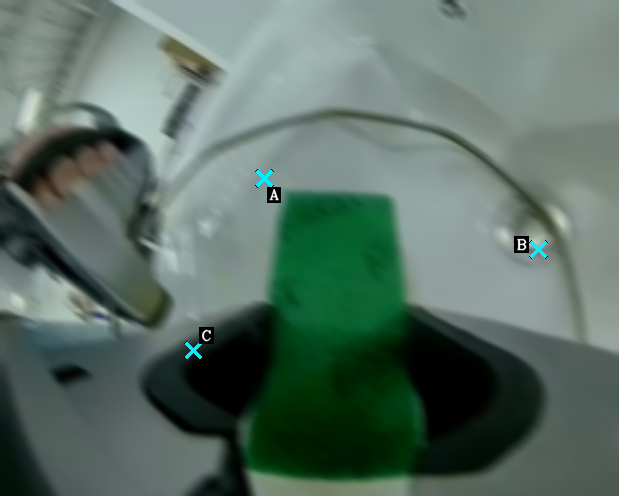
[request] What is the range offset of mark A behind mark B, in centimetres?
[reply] 10.3
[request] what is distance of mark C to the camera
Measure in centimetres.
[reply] 6.0
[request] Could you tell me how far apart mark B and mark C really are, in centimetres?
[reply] 22.4
